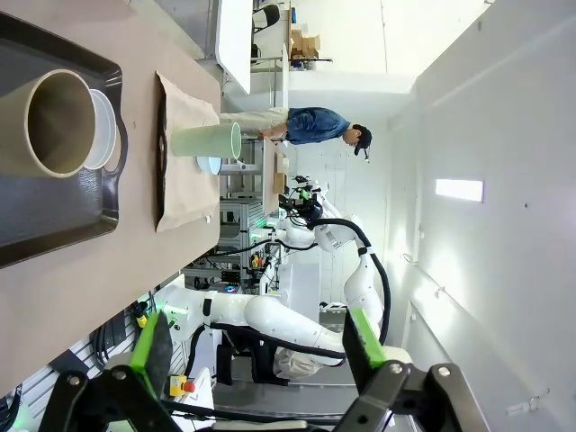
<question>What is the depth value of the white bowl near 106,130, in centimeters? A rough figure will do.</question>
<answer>I'd estimate 43 cm.</answer>
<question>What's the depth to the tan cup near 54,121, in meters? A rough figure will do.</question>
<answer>Looks like 0.25 m.</answer>
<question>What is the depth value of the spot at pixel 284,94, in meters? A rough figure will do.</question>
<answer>The depth is 3.33 m.</answer>
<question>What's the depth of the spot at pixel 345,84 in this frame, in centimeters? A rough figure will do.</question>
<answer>About 365 cm.</answer>
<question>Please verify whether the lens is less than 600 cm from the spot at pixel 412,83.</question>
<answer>yes</answer>
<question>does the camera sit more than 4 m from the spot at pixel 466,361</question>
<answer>no</answer>
